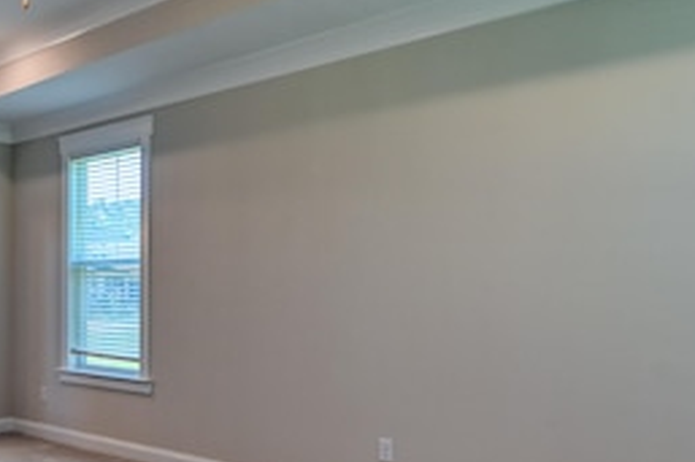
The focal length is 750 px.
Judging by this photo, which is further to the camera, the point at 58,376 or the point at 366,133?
the point at 58,376

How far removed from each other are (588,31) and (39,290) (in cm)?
440

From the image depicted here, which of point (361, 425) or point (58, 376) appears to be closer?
point (361, 425)

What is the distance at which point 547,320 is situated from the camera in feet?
11.9

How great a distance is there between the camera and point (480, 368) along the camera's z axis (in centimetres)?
376

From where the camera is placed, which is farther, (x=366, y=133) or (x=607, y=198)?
(x=366, y=133)

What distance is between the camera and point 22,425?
229 inches

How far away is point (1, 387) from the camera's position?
5.87m

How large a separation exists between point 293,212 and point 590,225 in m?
1.66

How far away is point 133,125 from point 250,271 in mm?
1504

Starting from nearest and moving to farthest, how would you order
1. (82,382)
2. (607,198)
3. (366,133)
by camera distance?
(607,198), (366,133), (82,382)

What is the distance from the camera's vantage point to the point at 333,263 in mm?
4266

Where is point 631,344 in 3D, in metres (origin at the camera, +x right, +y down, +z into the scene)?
(1.17, 0.50, 3.43)

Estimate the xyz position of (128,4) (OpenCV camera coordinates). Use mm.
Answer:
(-1306, -1316, 4330)

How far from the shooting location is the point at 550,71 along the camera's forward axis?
12.1ft

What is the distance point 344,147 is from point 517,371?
5.03 ft

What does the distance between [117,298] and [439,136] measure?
2.74 meters

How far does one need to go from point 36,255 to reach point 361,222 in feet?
10.3

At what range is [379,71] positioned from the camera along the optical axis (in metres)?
4.20

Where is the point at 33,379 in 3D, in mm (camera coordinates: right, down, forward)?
(-2628, 1239, 5780)

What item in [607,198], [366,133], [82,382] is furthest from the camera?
[82,382]

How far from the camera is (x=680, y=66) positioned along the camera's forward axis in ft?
11.2

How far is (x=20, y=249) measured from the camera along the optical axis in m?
6.00
